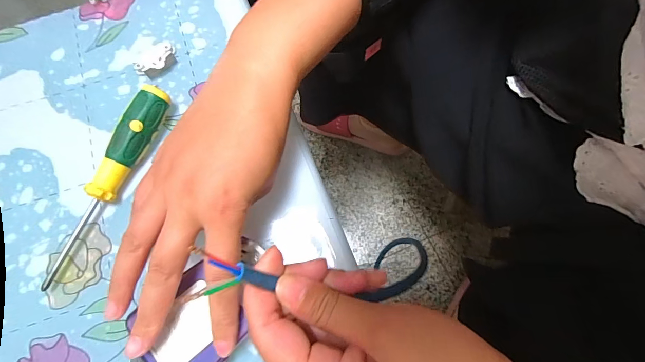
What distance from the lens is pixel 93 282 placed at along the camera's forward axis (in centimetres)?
25.5

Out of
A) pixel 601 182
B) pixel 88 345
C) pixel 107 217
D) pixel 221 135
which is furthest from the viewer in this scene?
pixel 601 182

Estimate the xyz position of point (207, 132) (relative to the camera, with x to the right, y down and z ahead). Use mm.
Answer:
(-68, -29, 199)

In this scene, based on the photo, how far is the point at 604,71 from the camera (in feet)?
0.987

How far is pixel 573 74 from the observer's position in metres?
0.313

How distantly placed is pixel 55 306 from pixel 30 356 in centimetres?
3.5

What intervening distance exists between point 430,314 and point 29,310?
287 millimetres

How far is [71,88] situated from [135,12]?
97mm

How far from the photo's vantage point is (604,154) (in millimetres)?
300

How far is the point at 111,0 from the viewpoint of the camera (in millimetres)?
340

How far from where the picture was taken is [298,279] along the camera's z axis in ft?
0.550

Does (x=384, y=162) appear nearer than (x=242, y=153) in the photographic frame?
No

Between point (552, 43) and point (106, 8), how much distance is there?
435 mm

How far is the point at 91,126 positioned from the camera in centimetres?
29.5

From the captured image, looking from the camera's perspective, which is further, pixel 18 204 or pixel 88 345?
pixel 18 204

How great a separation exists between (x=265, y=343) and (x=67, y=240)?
0.209m

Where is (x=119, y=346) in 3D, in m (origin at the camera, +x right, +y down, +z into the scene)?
(-0.145, 0.118, 0.240)

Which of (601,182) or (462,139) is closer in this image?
(601,182)

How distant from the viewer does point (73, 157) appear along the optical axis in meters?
0.287

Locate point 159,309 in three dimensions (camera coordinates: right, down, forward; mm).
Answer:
(-93, 74, 192)

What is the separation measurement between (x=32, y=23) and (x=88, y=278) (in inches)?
10.47

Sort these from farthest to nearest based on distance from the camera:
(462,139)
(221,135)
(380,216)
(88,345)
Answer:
(380,216) → (462,139) → (88,345) → (221,135)

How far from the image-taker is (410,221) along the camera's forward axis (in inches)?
27.47
